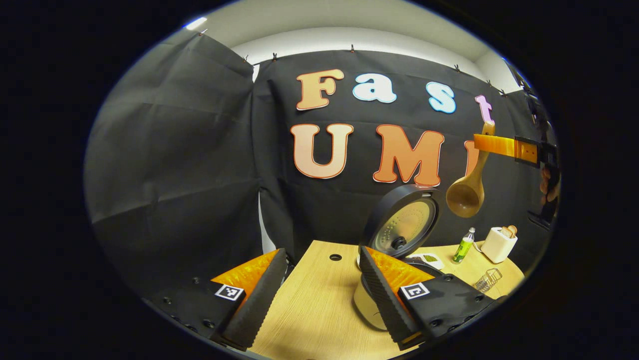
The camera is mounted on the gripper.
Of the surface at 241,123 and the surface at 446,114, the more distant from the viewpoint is the surface at 241,123.
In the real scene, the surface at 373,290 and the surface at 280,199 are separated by 38 inches, point to point.
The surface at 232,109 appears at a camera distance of 29 inches.
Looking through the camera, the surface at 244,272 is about 4 inches away.
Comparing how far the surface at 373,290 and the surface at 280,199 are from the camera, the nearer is the surface at 373,290.
